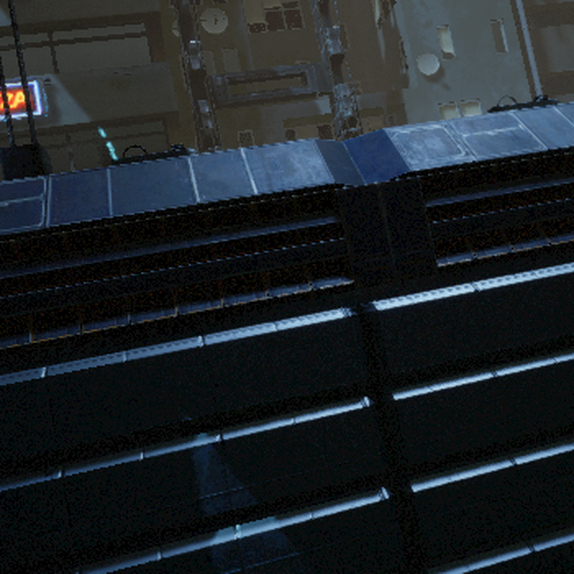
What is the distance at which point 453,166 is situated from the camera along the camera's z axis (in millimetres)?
6359

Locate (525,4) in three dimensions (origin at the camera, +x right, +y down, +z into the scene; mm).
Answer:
(10145, -12031, 22268)

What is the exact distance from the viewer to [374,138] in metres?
6.80

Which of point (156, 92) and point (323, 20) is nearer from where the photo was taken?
point (156, 92)

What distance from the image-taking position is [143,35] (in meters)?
15.2

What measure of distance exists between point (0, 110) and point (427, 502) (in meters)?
14.4

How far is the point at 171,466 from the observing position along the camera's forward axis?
507cm

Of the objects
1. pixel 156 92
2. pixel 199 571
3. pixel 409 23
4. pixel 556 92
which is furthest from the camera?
pixel 556 92

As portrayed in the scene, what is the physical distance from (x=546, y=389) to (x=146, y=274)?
452cm

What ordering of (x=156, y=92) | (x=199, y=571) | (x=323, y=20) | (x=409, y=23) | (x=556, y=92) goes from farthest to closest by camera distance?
(x=556, y=92)
(x=409, y=23)
(x=323, y=20)
(x=156, y=92)
(x=199, y=571)

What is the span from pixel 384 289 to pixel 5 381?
400 centimetres

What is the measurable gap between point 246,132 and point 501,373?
14718mm

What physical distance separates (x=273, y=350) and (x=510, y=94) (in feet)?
62.3

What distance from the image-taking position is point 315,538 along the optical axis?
5252 millimetres

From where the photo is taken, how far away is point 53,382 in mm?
4949

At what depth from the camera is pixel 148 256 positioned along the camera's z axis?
230 inches

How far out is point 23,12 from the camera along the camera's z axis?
14462 millimetres

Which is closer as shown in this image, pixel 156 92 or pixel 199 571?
pixel 199 571

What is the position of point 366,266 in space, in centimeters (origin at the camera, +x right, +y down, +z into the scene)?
(90, -23, 599)

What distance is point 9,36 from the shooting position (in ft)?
48.2

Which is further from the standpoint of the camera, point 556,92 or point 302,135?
point 556,92

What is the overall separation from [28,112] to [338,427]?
6635mm

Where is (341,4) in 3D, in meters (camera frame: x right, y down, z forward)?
(2.53, -13.07, 24.11)
